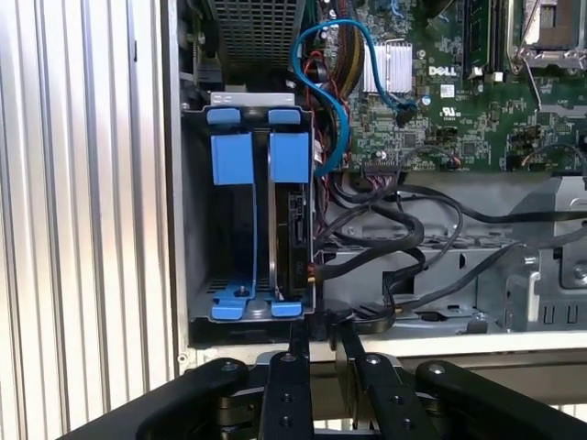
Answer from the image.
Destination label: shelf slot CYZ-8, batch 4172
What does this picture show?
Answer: It shows the inside of an opened computer case with a green circuit board, blue drive brackets and loose cables, with a black gripper at the bottom edge.
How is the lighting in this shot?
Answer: Bright, with some darker shadowed areas
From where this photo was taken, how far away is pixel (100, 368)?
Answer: 0.342 metres
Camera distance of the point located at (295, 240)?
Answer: 0.201 metres
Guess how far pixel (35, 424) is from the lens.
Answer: 0.338 metres
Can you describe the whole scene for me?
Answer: An open metal computer case lies on a pale, ridged surface, with a green circuit board at the upper right and a bay with blue plastic brackets near the middle. Black cables run across the bare metal on the right, and a bright blue cable curves beside the bay. Black gripper fingers reach in from the bottom of the view.
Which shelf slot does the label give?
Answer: The label gives shelf slot CYZ-8.
